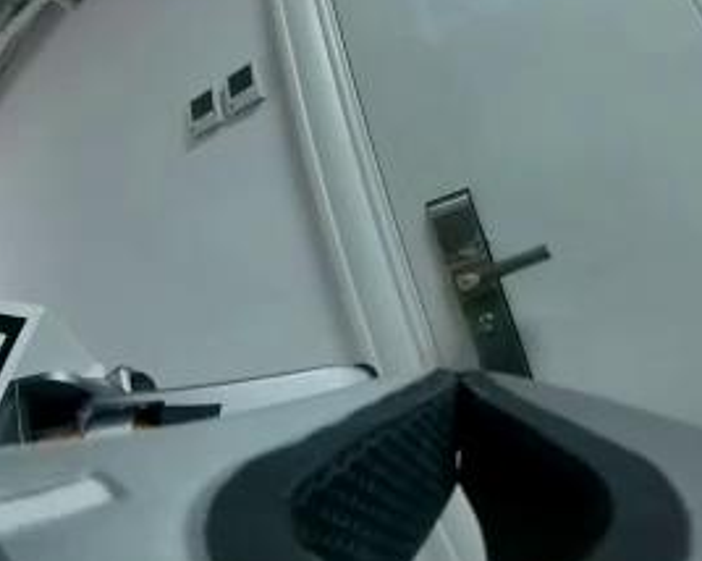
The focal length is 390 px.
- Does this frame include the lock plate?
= yes
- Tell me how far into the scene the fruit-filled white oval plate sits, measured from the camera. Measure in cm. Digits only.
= fruit-filled white oval plate not visible
